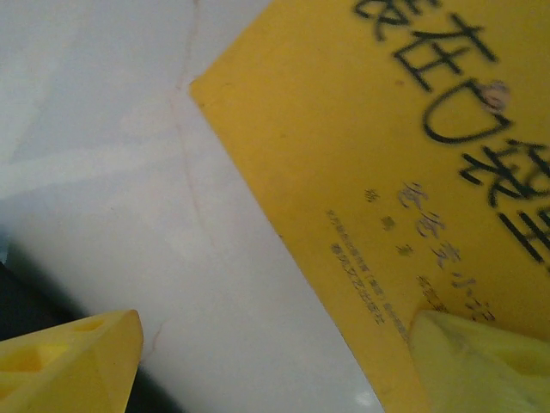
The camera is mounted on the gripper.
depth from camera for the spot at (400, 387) ~98 mm
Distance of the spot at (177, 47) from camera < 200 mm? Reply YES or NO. YES
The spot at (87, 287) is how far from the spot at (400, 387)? ~177 mm
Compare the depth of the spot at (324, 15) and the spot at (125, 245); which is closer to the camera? The spot at (324, 15)
